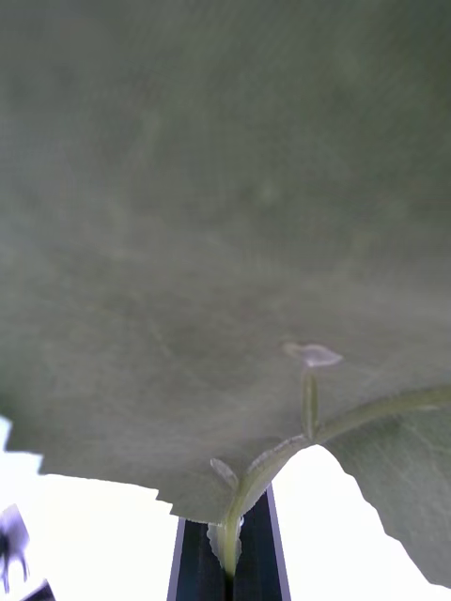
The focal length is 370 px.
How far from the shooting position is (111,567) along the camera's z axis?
12.20 inches

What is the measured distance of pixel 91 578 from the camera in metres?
0.320
